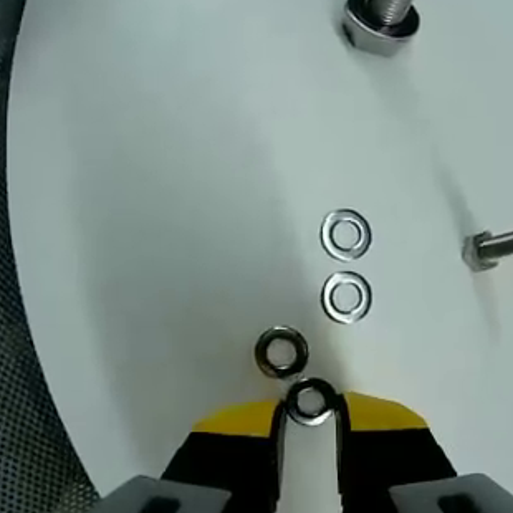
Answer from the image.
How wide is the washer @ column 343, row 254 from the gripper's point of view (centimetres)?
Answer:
2.0cm
